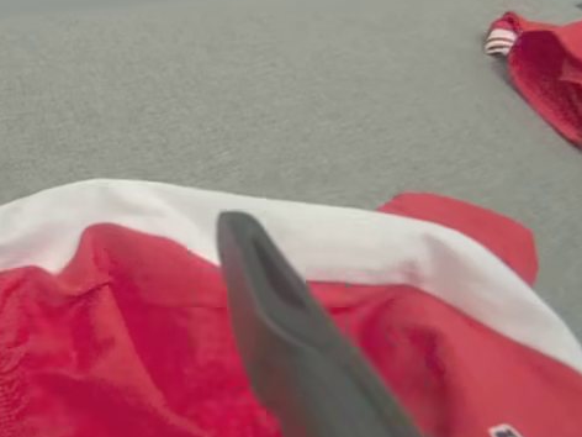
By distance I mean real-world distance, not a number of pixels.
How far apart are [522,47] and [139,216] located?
29.9cm

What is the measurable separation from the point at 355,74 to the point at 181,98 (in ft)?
0.379

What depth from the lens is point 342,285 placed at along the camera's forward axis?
0.206 meters

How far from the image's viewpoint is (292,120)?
32.2 cm

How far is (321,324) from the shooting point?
0.085 m

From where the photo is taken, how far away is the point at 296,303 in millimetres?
88

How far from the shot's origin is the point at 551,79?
405 millimetres

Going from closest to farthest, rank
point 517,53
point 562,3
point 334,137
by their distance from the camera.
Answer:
point 334,137 → point 517,53 → point 562,3

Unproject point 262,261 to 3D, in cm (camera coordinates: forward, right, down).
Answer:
(9.4, -0.5, 0.7)

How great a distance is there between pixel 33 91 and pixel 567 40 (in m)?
0.308

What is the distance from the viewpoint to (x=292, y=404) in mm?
79

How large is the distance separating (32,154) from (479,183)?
0.726ft

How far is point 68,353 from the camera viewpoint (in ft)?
0.542

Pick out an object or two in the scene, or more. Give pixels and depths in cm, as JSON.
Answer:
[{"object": "red cloth", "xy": [110, 383], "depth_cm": 15.7}]

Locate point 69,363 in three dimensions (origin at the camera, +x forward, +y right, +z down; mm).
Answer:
(162, -61, 42)

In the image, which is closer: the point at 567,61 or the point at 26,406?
the point at 26,406

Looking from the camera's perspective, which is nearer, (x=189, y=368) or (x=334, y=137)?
(x=189, y=368)

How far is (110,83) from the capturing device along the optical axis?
0.966ft
